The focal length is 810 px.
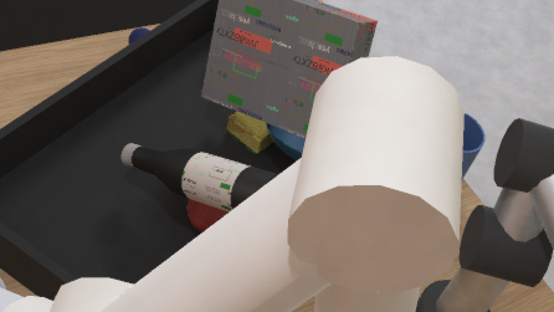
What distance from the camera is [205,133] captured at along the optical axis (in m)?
1.199

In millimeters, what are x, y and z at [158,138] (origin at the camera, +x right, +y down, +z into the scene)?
(-167, -24, 1174)

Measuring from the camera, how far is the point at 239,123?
3.870ft

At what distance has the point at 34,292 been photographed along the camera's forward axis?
0.976 meters

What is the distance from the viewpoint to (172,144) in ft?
3.844

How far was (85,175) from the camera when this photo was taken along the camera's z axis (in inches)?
43.45

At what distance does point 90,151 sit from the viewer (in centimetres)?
113.3

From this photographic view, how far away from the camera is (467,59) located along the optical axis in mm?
2628

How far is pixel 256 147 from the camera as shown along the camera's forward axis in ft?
3.863

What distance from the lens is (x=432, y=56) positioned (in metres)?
2.596

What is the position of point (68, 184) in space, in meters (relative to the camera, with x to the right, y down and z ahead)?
(-0.271, 0.038, 1.089)
